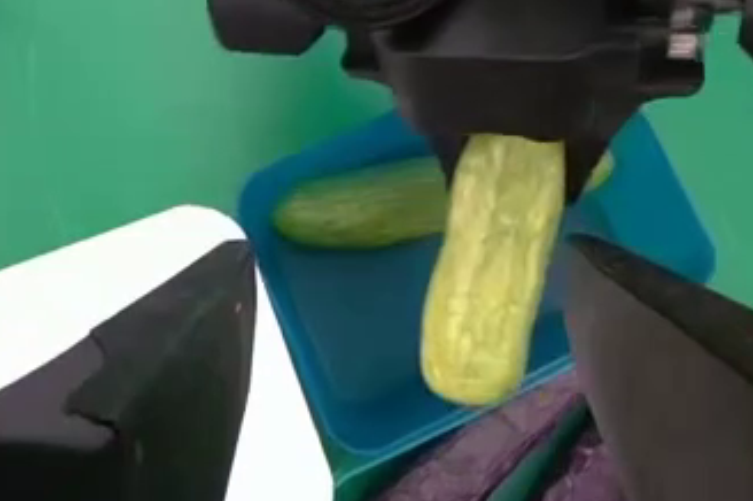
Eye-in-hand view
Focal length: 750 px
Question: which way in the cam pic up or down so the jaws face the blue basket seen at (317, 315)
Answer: down

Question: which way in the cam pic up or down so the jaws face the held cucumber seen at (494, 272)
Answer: down

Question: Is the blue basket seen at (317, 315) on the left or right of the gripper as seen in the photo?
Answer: left

